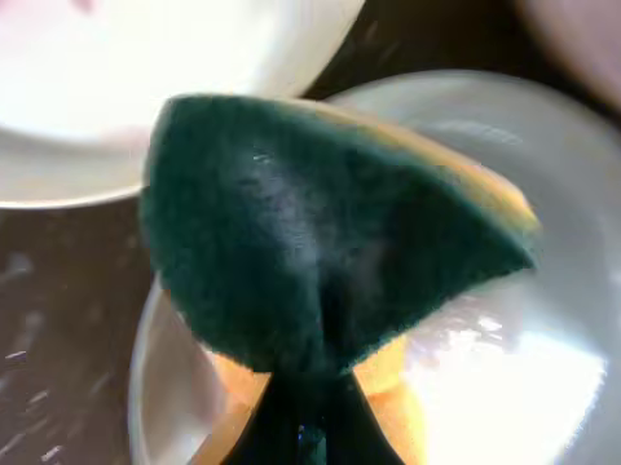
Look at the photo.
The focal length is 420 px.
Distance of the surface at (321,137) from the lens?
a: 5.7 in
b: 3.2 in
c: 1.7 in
b: 3.2 in
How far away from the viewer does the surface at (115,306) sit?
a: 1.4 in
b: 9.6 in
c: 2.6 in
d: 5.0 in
d: 5.0 in
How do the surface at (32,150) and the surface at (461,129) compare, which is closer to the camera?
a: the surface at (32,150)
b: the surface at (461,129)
a: the surface at (32,150)
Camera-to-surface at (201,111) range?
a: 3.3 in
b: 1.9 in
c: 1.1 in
a: 3.3 in
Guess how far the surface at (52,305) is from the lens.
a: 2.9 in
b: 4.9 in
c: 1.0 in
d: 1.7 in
b: 4.9 in
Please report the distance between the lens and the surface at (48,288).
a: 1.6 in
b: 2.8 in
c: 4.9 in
c: 4.9 in
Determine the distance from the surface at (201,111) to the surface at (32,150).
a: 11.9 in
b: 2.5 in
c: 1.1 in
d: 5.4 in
b: 2.5 in
